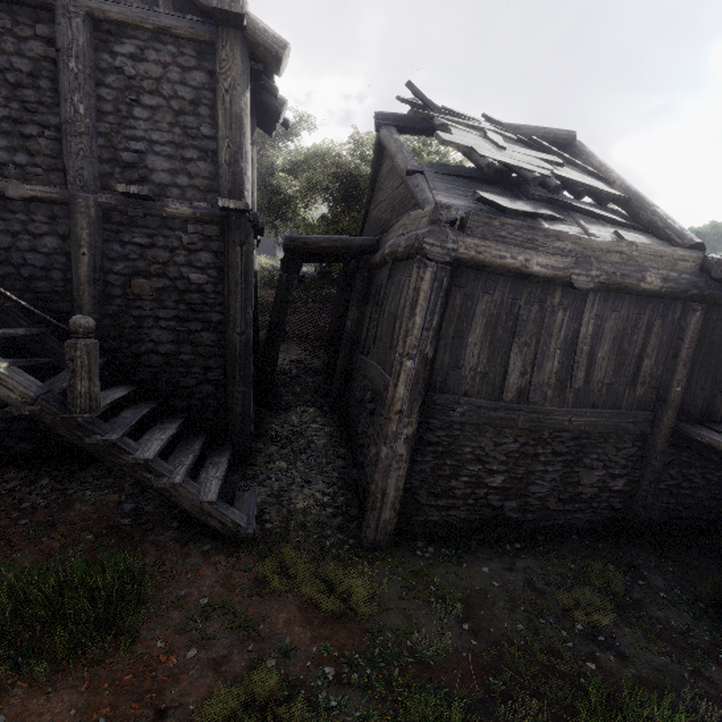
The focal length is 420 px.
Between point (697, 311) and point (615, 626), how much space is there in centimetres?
536

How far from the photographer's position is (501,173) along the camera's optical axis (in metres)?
8.48

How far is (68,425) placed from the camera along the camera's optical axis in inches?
233

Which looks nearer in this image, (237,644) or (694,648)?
(237,644)

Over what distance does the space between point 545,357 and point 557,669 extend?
173 inches

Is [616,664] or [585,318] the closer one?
[616,664]

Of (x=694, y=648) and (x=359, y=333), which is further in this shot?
(x=359, y=333)

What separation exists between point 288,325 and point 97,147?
10357mm

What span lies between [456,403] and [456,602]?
290cm

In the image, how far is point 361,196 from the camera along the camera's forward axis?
656 inches

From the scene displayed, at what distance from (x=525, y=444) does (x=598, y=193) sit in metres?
5.34

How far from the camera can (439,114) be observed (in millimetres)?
8988

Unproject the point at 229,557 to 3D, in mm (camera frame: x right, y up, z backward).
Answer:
(-1934, -2907, -6173)

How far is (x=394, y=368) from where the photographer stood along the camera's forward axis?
6.55m

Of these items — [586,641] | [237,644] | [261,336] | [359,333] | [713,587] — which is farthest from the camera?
[261,336]

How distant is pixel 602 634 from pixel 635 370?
14.2 feet

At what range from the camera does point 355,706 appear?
415 cm

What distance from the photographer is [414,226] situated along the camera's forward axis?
740 cm

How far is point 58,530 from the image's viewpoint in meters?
6.41

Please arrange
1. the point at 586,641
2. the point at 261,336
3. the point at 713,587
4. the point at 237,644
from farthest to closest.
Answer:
the point at 261,336
the point at 713,587
the point at 586,641
the point at 237,644

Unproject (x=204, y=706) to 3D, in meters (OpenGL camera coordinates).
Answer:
(-1.55, -3.44, -4.08)

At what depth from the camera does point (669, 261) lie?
7.12 m

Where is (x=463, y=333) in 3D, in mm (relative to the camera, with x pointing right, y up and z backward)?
(1653, 423, -6769)
